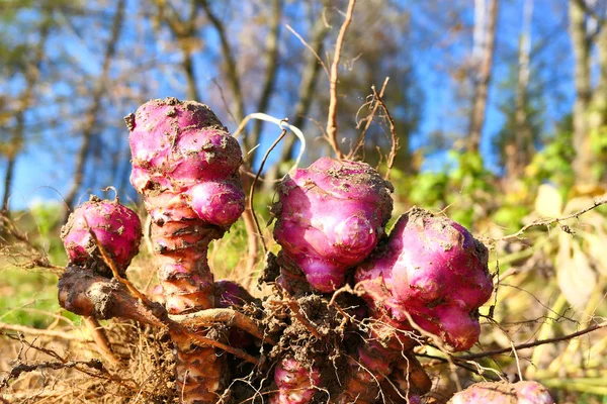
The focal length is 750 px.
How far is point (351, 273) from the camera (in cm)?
30.6
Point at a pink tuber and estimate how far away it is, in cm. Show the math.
Position in the image: (430, 279)
Edge pixels: (389, 236), (480, 331)
Apparent size = sqrt((480 - 389)^2 + (331 - 236)^2) = 132 px
Actual size ≈ 5.0 cm
Distance = focal length * actual size / apparent size = 750 * 5.0 / 132 = 28.4 cm
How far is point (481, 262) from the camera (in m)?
0.293
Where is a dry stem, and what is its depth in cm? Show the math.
Position in the image: (534, 343)
Edge pixels: (457, 358), (605, 325)
Apparent size = sqrt((605 - 457)^2 + (358 - 325)^2) = 152 px
Actual size ≈ 6.4 cm
Distance = focal length * actual size / apparent size = 750 * 6.4 / 152 = 31.6 cm
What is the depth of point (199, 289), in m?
0.304
